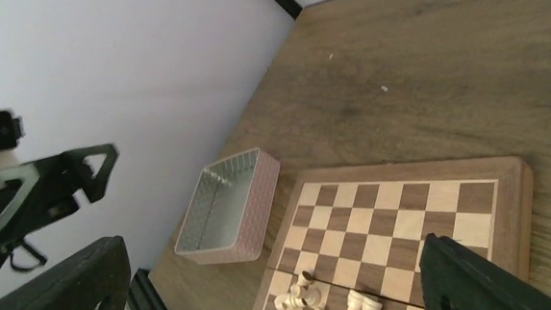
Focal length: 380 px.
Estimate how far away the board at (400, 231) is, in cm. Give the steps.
True span ≈ 14.9 cm
Opposite edges: (396, 165), (405, 306)
Span in pixels = sqrt((405 - 396)^2 + (306 - 165)^2) = 141 px
Depth = focal length * true span / span in pixels = 380 * 14.9 / 141 = 40.2 cm
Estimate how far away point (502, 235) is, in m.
0.307
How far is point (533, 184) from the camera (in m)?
0.331
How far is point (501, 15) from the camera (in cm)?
46.4
